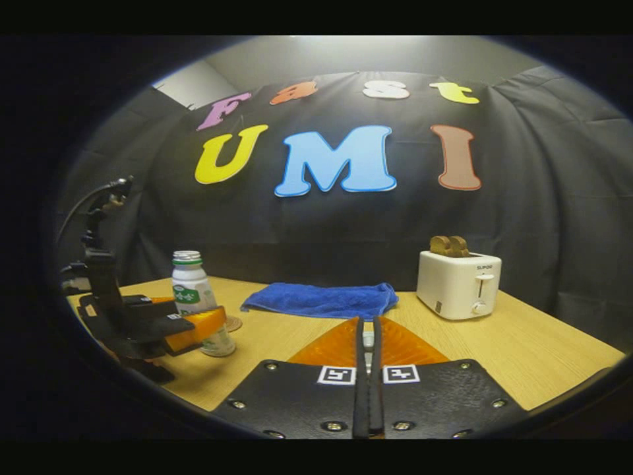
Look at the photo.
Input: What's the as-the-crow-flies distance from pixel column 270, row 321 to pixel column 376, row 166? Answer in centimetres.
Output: Estimated: 54.7 cm.
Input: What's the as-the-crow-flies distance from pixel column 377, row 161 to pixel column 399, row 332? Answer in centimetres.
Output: Around 58.2 cm, point to point.
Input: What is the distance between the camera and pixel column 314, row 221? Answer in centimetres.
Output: Pixel column 314, row 221 sits about 63.0 cm away.
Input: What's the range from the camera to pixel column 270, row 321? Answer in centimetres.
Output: It's 40.9 cm away.
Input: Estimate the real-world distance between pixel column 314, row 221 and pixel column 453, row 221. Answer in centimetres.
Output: It comes to 41.9 cm.
